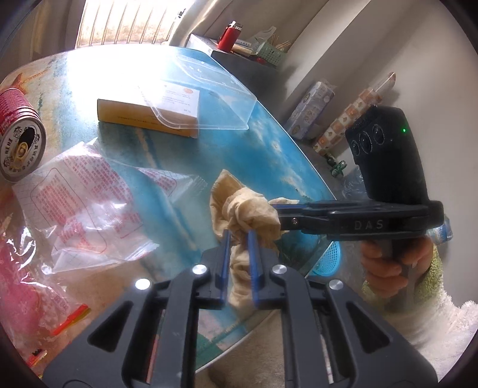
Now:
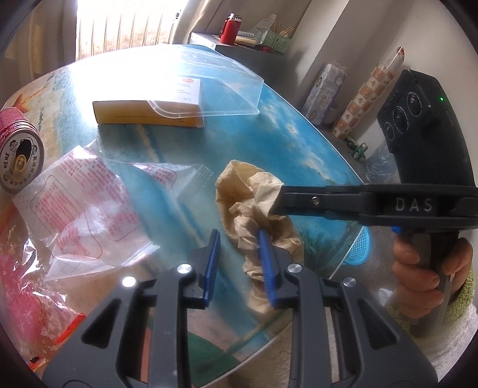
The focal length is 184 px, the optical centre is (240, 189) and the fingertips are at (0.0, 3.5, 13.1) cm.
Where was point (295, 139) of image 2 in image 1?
[278, 156]
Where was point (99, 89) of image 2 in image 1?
[100, 84]
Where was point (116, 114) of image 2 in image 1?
[119, 115]
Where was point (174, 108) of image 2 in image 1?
[175, 118]
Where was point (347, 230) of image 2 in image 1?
[318, 242]
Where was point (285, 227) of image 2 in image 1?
[265, 235]
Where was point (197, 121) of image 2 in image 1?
[193, 132]
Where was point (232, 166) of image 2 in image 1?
[225, 177]
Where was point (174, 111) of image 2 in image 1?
[175, 121]
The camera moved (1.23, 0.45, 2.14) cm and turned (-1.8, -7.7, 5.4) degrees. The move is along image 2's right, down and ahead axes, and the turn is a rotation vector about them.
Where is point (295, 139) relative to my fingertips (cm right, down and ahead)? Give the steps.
In image 1: (278, 156)
Lens distortion: small
With the camera's turn undone = (278, 156) rotated by (1.8, 7.7, -5.4) degrees = (301, 144)
Shift in x = 301 - 295 = 6 px, too small to triangulate
Depth by eye: about 24.8 cm
Right of the camera: about 8.0 cm
Down from the camera: about -7.3 cm
From the fingertips = (right, down, depth) - fingertips = (8.0, -7.3, 24.8) - (0.0, 3.5, 13.1) = (8.0, -10.8, 11.7) cm
Would closing now pinch that exact spot? no
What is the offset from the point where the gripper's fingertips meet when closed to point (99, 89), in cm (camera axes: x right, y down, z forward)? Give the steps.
In image 1: (100, 84)
Lens distortion: too large to triangulate
Depth by eye: about 13.8 cm
Right of the camera: about -16.1 cm
Down from the camera: about -11.5 cm
From the fingertips = (right, down, depth) - fingertips = (-16.1, -11.5, 13.8) - (0.0, 3.5, 13.1) = (-16.1, -15.0, 0.7) cm
Would closing now pinch that exact spot? no
